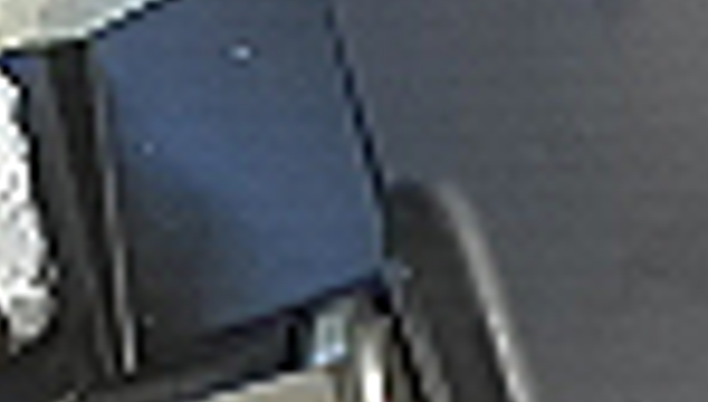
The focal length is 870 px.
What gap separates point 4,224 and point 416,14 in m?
0.234

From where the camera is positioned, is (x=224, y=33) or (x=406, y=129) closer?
(x=406, y=129)

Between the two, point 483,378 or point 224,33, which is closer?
point 483,378

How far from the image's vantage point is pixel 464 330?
385 millimetres

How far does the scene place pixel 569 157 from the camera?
1.319ft

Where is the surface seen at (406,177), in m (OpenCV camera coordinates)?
(0.025, -0.011, 0.425)

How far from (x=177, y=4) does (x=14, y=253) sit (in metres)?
0.186

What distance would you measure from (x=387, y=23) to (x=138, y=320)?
0.221 m

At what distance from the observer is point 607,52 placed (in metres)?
0.408

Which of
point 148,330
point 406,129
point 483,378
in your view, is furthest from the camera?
point 148,330

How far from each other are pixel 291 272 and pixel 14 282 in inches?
5.59

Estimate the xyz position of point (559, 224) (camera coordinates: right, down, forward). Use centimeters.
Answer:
(9.2, 1.1, 39.6)

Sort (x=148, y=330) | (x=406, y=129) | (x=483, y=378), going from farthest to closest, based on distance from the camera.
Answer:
1. (x=148, y=330)
2. (x=406, y=129)
3. (x=483, y=378)

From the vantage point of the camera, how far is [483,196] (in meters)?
0.410

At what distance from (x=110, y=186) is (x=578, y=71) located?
0.929 feet

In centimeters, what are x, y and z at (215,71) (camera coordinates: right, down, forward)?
(-8.1, -7.5, 50.5)

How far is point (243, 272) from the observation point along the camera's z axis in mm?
475

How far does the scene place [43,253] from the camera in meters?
0.464

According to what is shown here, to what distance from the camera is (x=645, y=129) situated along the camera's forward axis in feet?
1.296

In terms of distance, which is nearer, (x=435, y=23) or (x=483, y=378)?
(x=483, y=378)

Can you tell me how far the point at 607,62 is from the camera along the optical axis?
407 mm

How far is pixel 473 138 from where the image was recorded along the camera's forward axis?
1.375 feet

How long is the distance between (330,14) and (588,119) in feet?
0.492
